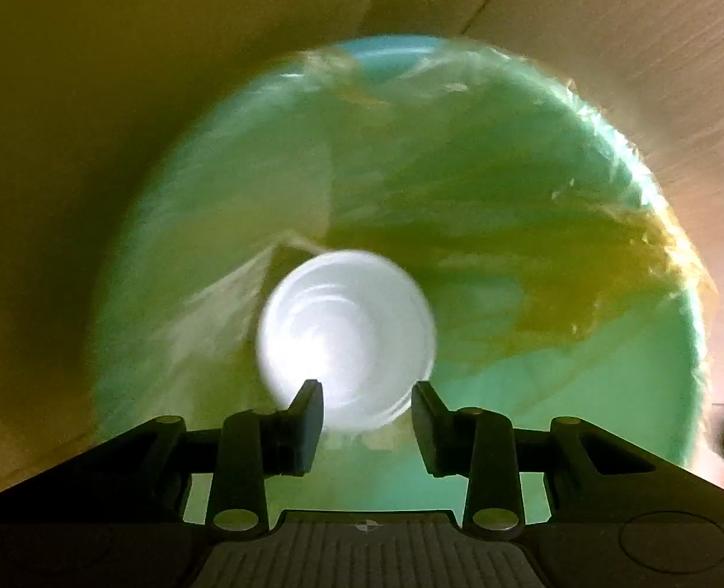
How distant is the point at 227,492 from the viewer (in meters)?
0.070

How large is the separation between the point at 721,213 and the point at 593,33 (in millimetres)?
137

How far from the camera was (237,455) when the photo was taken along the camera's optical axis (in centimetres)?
8.2

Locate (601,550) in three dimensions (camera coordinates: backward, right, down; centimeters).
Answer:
(-4.7, 3.4, 3.6)

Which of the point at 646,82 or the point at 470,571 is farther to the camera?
the point at 646,82

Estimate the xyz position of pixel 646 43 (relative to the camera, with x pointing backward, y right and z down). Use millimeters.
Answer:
(-158, 142, -124)

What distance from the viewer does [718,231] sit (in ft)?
0.689

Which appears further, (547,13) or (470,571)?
(547,13)

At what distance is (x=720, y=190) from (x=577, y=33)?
0.126m

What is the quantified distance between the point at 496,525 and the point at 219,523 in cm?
4.3

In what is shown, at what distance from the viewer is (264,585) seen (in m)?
0.047

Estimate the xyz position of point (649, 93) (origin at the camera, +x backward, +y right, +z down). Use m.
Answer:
(-0.181, 0.155, -0.107)

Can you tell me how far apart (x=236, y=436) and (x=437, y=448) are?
4.9 centimetres

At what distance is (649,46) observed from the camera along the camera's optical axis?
0.158m

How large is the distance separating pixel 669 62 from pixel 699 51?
20mm

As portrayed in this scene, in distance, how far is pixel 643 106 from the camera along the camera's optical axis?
0.623 ft

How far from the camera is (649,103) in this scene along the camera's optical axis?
0.186 m

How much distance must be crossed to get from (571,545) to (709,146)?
23.8 cm

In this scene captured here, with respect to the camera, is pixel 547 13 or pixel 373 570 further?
pixel 547 13

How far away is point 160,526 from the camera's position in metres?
0.055

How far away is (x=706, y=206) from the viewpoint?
20.6 cm
